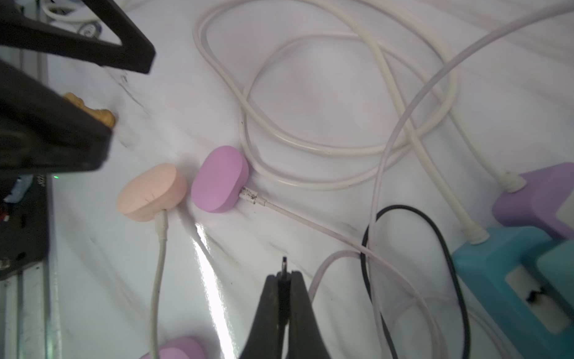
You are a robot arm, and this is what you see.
| viewer distance to pixel (383, 119) | 20.1 cm |
| pixel (482, 63) camera depth | 20.7 cm |
| distance from camera to pixel (98, 344) | 17.7 cm |
| pixel (167, 314) depth (from camera) | 17.8 cm |
